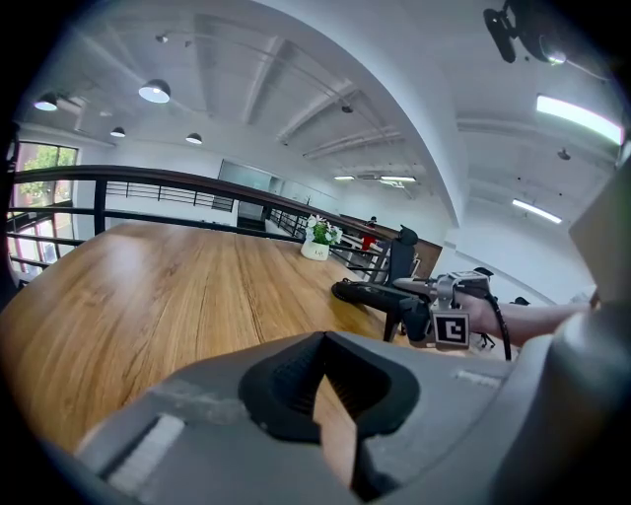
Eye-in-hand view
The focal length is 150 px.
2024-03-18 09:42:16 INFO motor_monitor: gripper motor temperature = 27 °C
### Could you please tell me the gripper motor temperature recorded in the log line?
The recorded gripper motor temperature is 27 °C.

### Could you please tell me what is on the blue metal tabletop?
The tabletop is actually brown wood rather than blue metal, and a small potted plant is on it.

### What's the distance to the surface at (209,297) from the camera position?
roughly 0.24 m

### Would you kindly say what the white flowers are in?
A small white pot

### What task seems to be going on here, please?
Handling something with hand-held grippers

